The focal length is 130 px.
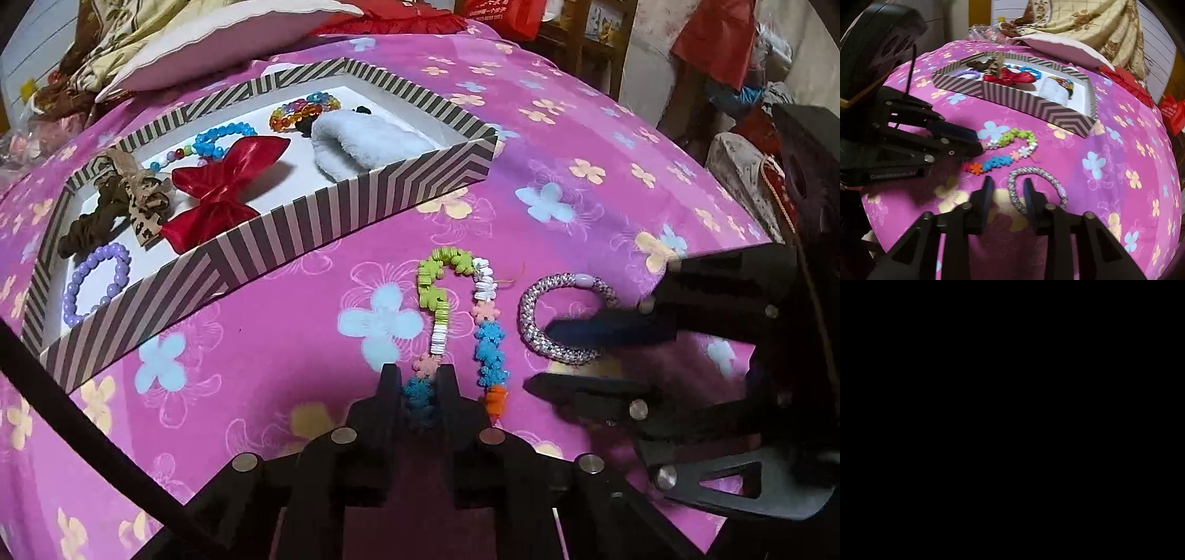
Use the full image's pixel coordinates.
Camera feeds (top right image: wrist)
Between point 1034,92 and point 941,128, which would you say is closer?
point 941,128

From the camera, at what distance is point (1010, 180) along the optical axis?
127 mm

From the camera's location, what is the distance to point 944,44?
1.064 metres

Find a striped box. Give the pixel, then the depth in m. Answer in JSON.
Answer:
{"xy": [1055, 112], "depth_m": 0.167}

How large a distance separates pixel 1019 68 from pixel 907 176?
1.165 ft

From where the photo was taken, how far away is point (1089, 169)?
14.1 centimetres

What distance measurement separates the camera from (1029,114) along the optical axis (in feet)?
0.633

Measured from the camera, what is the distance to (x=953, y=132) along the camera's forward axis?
0.426 ft

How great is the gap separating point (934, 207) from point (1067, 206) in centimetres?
13.3

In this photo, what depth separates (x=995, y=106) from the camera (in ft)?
0.675

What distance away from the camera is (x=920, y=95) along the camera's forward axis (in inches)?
9.28

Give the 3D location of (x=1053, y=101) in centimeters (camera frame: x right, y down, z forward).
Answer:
(6.3, -6.3, 16.4)

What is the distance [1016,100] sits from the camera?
7.25 inches

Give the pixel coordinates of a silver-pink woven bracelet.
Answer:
(1034, 187)

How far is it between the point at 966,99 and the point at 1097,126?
0.744ft

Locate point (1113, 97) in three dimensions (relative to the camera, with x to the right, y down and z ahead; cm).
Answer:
(34.2, -15.8, 29.4)

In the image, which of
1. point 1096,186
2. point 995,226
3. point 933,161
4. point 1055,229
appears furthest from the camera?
point 1096,186

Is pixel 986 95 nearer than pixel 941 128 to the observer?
No

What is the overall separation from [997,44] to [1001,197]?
85.8cm
